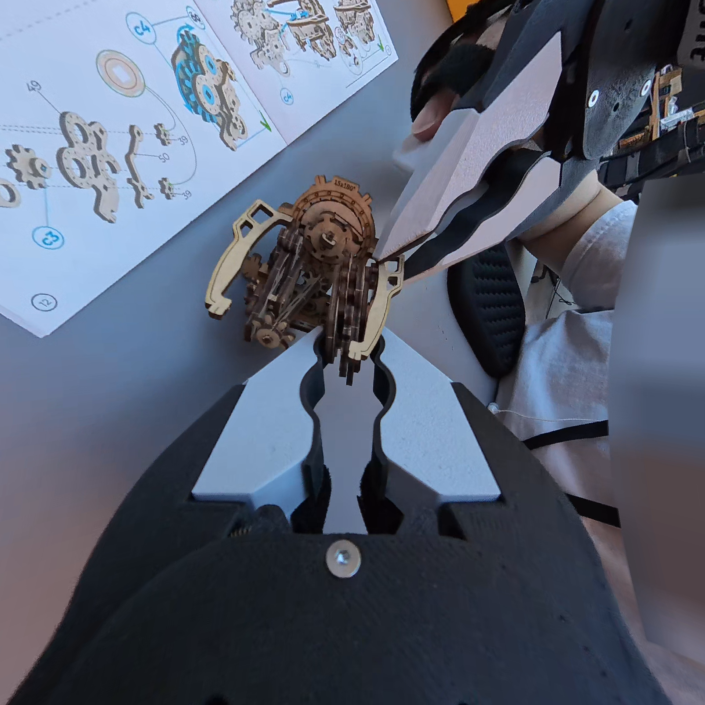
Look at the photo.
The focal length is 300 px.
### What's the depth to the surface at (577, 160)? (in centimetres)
It's roughly 15.2 centimetres from the lens.

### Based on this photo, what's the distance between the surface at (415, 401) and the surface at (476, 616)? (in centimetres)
About 5.1 centimetres apart.

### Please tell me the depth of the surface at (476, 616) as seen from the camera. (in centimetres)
Roughly 4.4 centimetres from the viewpoint.

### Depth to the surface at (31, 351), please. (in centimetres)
Close to 10.6 centimetres.

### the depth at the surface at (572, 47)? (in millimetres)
115 millimetres.

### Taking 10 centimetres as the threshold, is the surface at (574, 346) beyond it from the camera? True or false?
true

